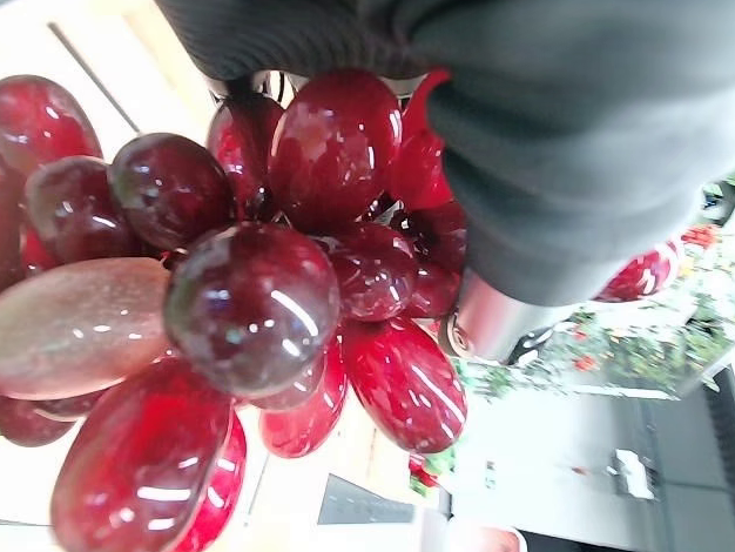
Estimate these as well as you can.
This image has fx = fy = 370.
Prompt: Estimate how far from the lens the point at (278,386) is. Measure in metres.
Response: approximately 0.064 m

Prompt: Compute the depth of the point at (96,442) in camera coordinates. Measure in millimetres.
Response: approximately 63 mm

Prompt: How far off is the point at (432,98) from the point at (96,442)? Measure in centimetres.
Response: approximately 8.3 cm

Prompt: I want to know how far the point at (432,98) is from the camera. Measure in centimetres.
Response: approximately 6.6 cm

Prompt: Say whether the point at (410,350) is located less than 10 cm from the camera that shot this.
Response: yes

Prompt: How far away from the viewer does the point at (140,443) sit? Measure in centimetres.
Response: approximately 6.2 cm

